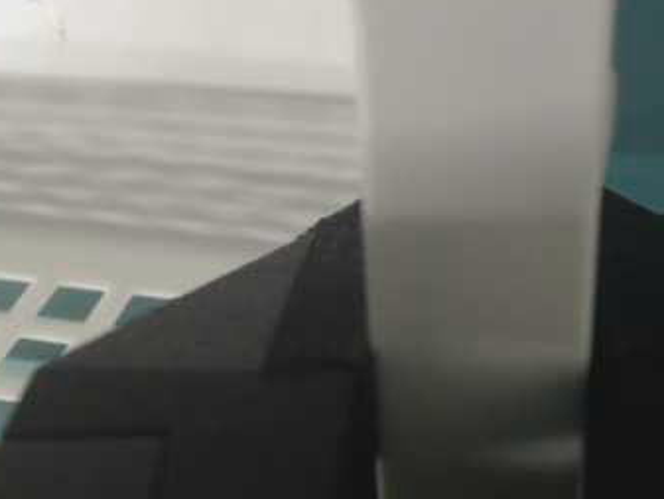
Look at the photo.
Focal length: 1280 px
Comparing the spot at pixel <517, 269> and the spot at pixel <34, 54>, the more distant object is the spot at pixel <34, 54>.
In this image, the depth of the spot at pixel <625, 40> is roughly twenty-three centimetres.
The depth of the spot at pixel <430, 373> is ten centimetres.
